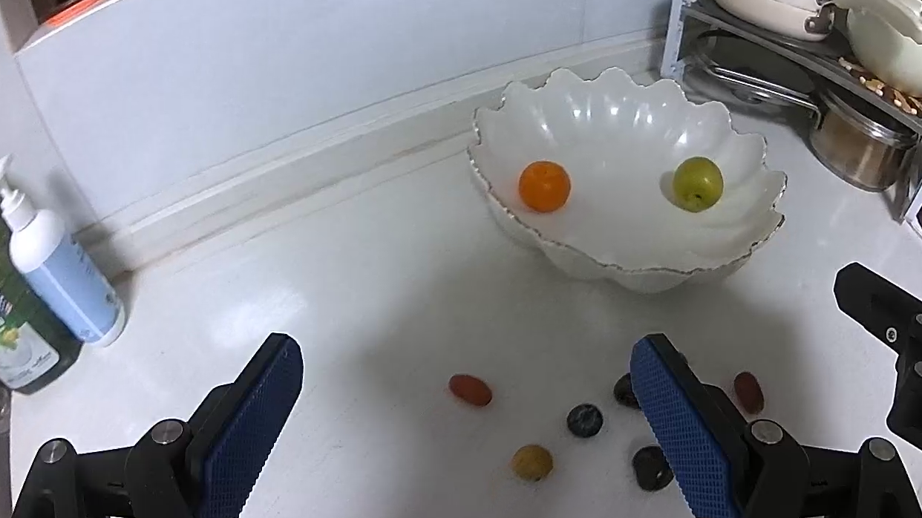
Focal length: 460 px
Is the orange fruit near column 543, row 187 narrow enough to fit in the gripper, which opens to 8 centimeters?
yes

For the orange fruit near column 543, row 187, the stationary target, which direction must the green fruit near column 697, row 183 be moved horizontally in the image?
left

which way does the blueberry near column 584, row 421 need to move to get to the white scalloped bowl near column 730, row 263? left or right?
right

Using the green fruit near column 697, row 183 as the baseline, is the blueberry near column 584, row 421 farther from the camera or closer to it?
closer

To get the white scalloped bowl near column 730, row 263 to the green fruit near column 697, row 183, which way does it have to go in the frame: down or up?
up

For moving the blueberry near column 584, row 421 to the green fruit near column 697, row 183, state the direction in the image: up or down.
up

Judging by the image, which way, down or up, should the orange fruit near column 543, row 187 go to reach the blueberry near column 584, row 421?
down

